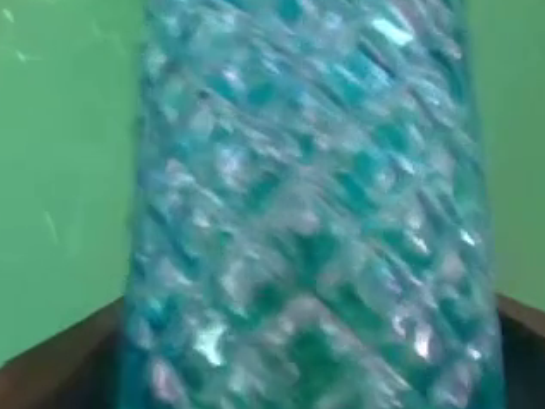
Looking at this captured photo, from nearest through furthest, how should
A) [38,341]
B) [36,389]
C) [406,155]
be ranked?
[36,389] < [406,155] < [38,341]

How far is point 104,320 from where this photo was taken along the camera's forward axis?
0.088 m

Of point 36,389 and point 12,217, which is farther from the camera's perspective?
point 12,217

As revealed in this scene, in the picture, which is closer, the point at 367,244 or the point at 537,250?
the point at 367,244

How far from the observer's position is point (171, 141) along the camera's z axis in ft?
0.289

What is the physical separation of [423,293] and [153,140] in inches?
1.90

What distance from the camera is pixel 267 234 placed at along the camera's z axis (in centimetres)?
8.1

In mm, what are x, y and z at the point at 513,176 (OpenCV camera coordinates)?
(52, -6, 123)

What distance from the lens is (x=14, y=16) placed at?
0.132m

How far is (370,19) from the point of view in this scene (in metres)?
0.092

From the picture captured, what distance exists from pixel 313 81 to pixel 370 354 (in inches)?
1.66

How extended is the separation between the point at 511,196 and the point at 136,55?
0.293 feet

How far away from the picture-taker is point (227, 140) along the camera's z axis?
8.6 cm

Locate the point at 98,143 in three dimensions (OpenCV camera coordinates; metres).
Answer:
(-0.039, -0.014, 0.124)

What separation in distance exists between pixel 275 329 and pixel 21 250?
6.9 cm

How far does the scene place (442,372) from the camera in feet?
0.257

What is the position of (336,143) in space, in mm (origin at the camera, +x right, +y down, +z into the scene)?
(10, -9, 85)

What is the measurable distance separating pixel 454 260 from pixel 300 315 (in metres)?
0.025

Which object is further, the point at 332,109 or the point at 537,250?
the point at 537,250

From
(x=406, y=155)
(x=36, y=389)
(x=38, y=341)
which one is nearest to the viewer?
(x=36, y=389)

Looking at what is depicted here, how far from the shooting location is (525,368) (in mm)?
87

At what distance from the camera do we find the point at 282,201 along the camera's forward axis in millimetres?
82

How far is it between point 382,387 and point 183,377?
2.8cm
